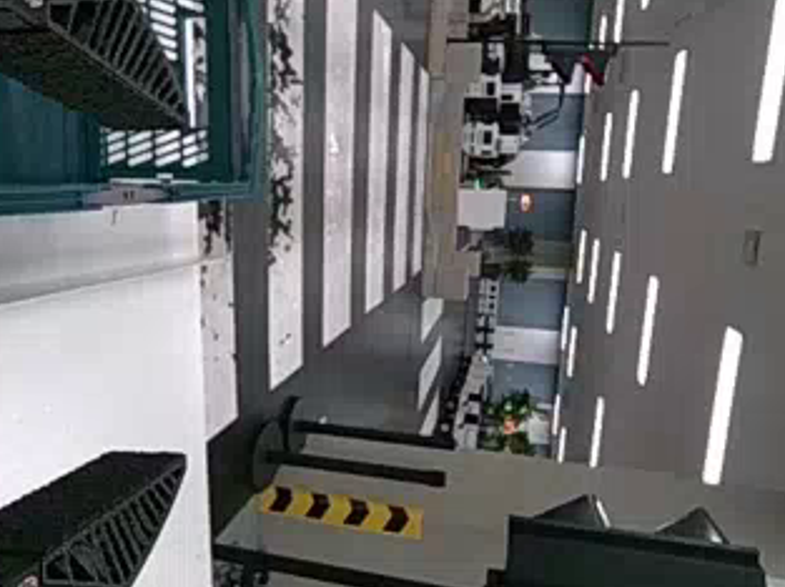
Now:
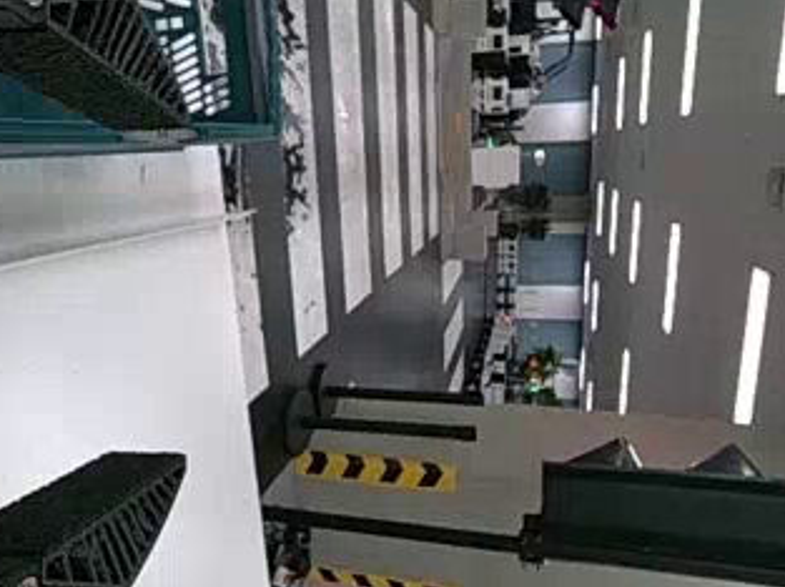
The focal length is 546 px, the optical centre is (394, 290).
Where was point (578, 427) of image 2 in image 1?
[547, 479]
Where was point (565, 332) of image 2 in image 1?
[541, 376]
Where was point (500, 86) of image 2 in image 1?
[490, 131]
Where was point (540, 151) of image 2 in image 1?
[526, 197]
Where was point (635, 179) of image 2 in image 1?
[616, 230]
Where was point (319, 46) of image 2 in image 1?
[316, 80]
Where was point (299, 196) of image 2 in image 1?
[283, 228]
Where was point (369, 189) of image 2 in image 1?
[354, 224]
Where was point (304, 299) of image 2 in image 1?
[280, 331]
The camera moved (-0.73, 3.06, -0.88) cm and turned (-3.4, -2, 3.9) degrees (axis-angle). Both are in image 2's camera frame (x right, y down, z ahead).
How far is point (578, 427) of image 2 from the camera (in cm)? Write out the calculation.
Match in image 1: (547, 479)
Lens distortion: small
Corrected for the turn = (547, 479) rotated by (3.4, 2, -3.9) degrees = (576, 434)
Shift in y = 434 − 427 = 7 px, too small to triangulate
Depth by eye ≈ 290.3 cm
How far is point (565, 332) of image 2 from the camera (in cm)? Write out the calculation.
Match in image 1: (541, 376)
Lens distortion: small
Corrected for the turn = (541, 376) rotated by (3.4, 2, -3.9) degrees = (565, 333)
Shift in y = 333 − 332 = 1 px, too small to triangulate
Depth by eye ≈ 1281.1 cm
